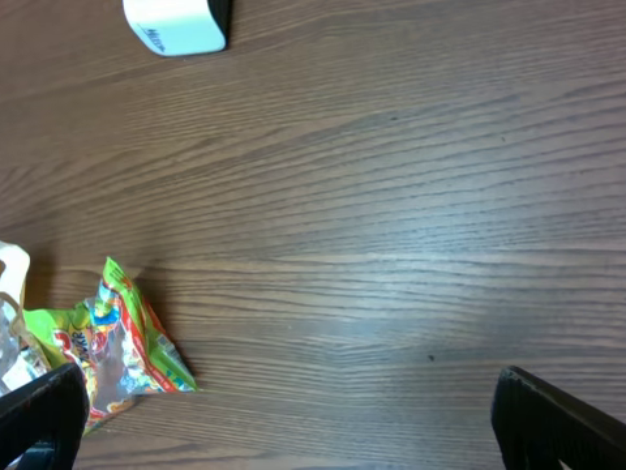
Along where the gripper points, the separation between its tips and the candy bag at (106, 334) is 0.228m.
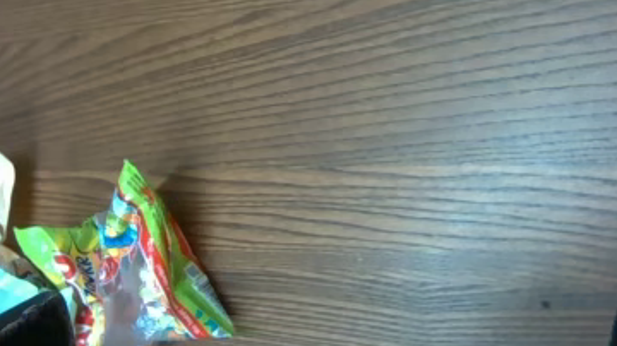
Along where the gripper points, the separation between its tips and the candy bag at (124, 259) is 0.227m.
